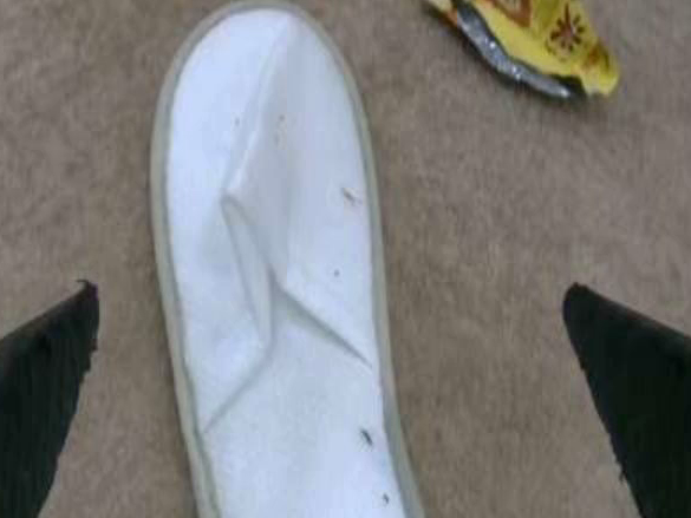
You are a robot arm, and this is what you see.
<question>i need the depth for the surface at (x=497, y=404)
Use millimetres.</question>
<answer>271</answer>
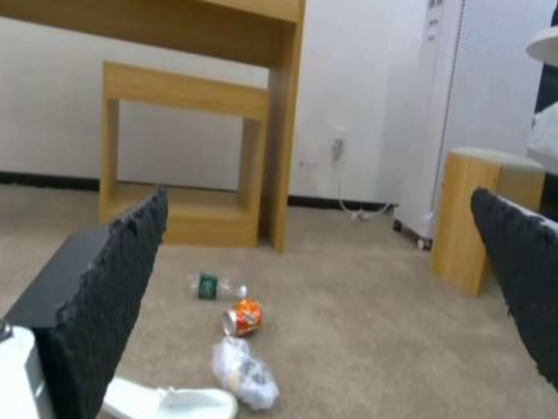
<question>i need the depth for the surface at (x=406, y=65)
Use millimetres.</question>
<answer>2255</answer>
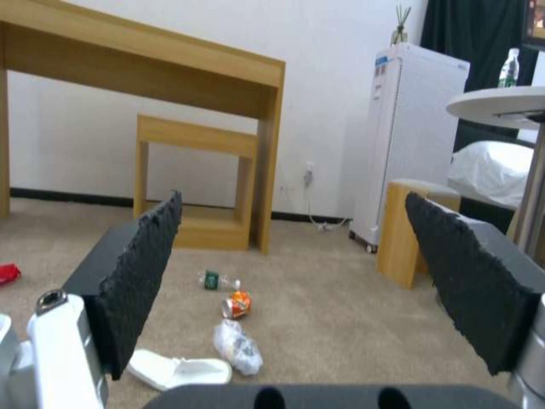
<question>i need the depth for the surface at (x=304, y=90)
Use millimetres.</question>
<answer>2146</answer>
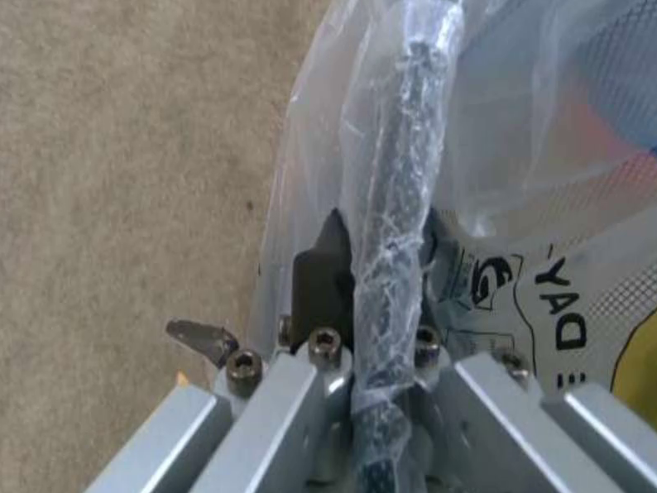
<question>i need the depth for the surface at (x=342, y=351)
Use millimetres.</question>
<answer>105</answer>
